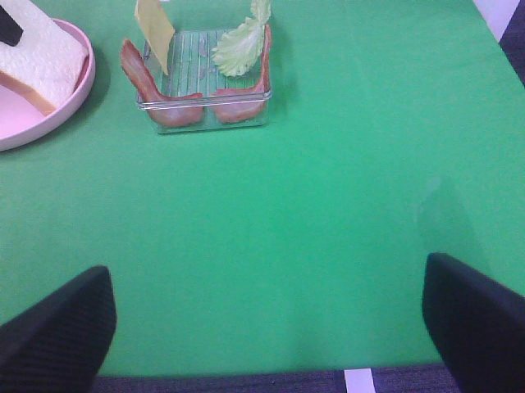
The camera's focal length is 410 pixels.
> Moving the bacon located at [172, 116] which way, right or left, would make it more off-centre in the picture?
left
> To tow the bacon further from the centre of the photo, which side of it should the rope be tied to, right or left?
left
